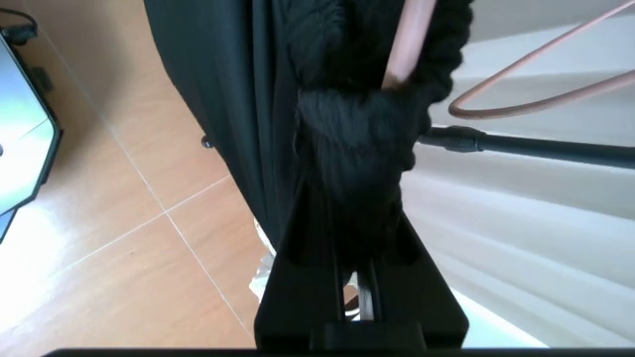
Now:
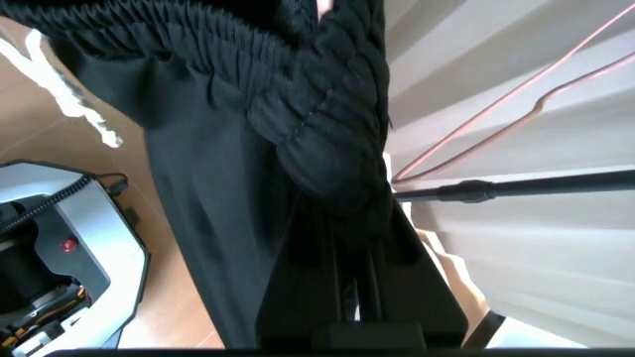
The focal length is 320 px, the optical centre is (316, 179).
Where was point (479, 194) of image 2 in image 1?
[469, 144]
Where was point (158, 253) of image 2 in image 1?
[74, 132]
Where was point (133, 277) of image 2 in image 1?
[36, 153]
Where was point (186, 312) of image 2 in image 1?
[102, 205]
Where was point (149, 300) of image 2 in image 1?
[55, 186]
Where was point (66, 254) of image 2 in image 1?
out of view
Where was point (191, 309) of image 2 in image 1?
[110, 203]
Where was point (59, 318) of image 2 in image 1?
out of view
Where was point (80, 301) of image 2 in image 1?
out of view
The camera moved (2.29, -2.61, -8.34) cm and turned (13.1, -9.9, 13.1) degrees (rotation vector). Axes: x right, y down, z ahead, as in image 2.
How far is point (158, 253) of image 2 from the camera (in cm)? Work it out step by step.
Same point in image 1: (74, 132)
Lens distortion: small
Without the rotation = (74, 132) rotated by (-13.1, 9.9, -13.1) degrees = (153, 251)
Disparity in x = 153 - 158 = -5 px, too small to triangulate
Depth ≈ 103.1 cm
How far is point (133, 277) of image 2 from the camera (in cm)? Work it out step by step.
Same point in image 1: (36, 153)
Lens distortion: small
Without the rotation = (36, 153) rotated by (-13.1, 9.9, -13.1) degrees = (124, 277)
Disparity in x = 124 - 133 = -9 px, too small to triangulate
Depth ≈ 79.0 cm
